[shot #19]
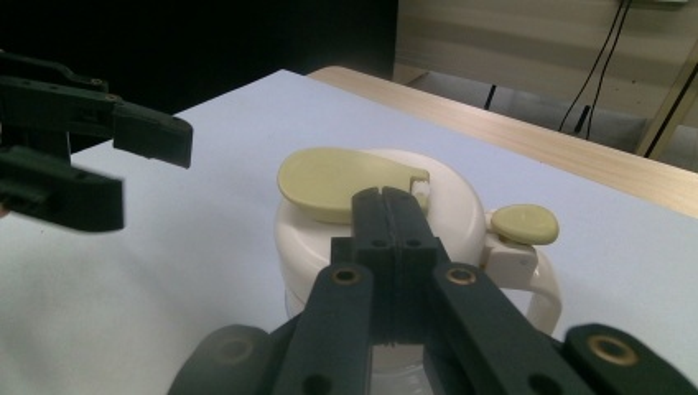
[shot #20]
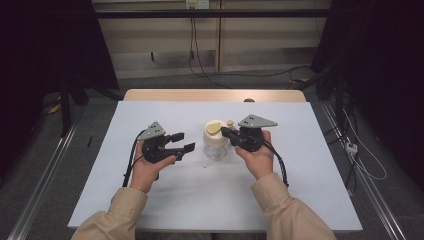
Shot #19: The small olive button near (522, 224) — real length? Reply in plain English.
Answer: My estimate is 2.2 centimeters.
